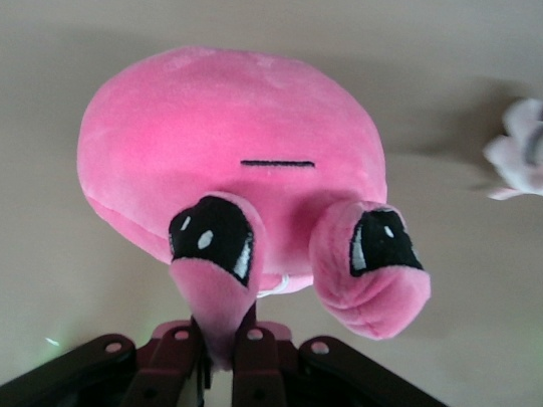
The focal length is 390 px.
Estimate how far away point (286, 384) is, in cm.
10.7
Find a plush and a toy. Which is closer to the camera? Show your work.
Plush: pixel (234, 163), depth ~ 16.5 cm
Toy: pixel (531, 158), depth ~ 47.0 cm
Compare the depths: 16.5 < 47.0
Answer: plush
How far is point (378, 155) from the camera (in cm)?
19.3
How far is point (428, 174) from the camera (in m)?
0.557
